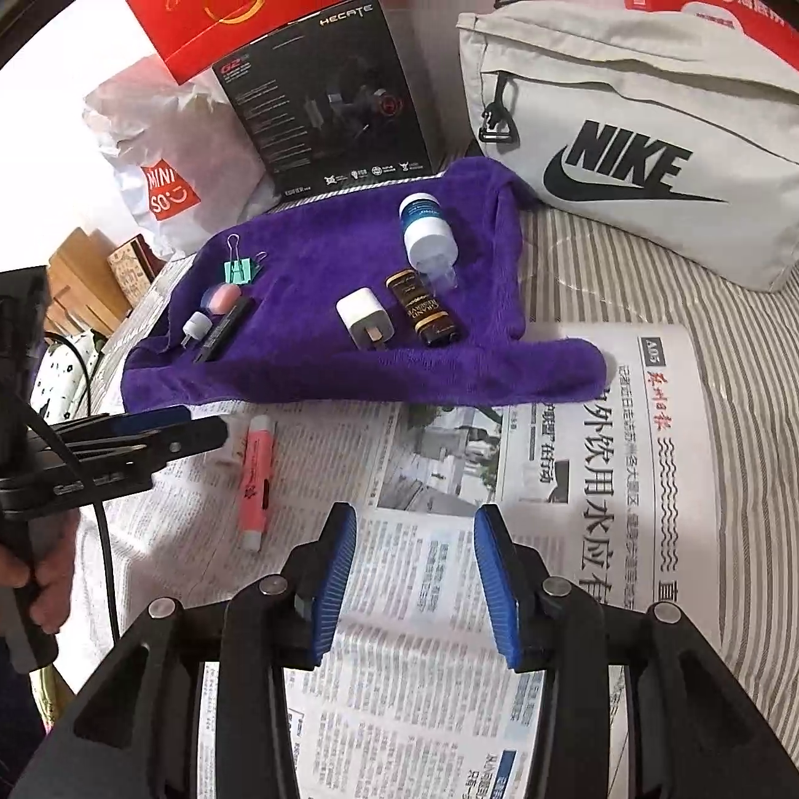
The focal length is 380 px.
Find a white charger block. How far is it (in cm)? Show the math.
Pixel: (361, 311)
Opposite edges: (347, 329), (384, 309)
Size in the image = sqrt((384 - 347)^2 + (329 - 309)^2) = 42 px
Actual size ≈ 2.6 cm
Distance = focal length * actual size / size in the image = 380 * 2.6 / 42 = 23.5 cm
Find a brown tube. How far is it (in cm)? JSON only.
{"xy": [436, 328], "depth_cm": 22.6}
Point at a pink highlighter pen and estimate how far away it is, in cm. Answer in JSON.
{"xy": [255, 481], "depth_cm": 20.9}
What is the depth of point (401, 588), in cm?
16.8
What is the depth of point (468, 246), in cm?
27.5
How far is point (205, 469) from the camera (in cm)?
24.0
